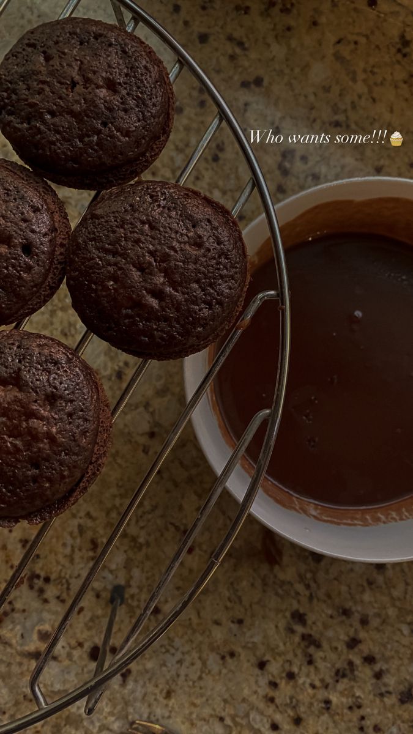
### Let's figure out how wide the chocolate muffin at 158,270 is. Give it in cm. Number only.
7.0

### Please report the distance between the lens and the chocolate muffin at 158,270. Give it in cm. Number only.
38.5

